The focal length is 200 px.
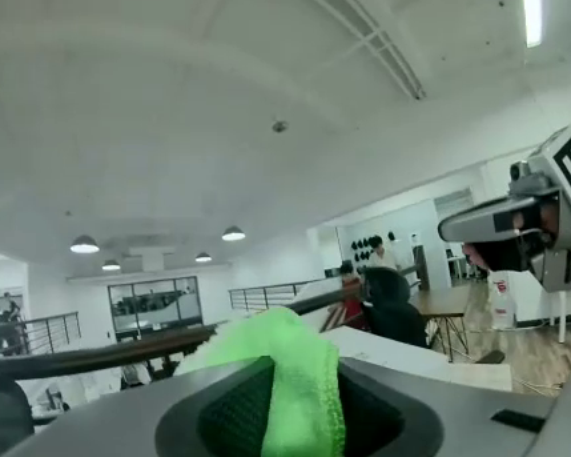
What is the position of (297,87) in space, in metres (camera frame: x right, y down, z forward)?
(0.153, -1.997, 2.585)

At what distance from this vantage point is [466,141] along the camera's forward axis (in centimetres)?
213.9

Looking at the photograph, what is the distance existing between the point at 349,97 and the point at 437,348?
372.2cm

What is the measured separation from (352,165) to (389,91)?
1379 mm

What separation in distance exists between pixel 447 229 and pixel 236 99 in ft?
10.364

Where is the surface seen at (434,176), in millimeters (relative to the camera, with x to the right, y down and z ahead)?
(2136, -810, 2499)

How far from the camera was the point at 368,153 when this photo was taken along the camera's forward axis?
10.685 ft

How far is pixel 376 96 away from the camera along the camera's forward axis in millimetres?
2779

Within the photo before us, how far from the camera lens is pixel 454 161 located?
2.281 metres

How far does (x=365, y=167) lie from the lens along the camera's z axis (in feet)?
10.840

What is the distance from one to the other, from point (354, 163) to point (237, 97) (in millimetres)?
2173

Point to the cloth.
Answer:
(280,360)

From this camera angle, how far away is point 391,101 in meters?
2.876

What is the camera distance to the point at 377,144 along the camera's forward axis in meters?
3.126

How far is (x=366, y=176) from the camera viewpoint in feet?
10.805
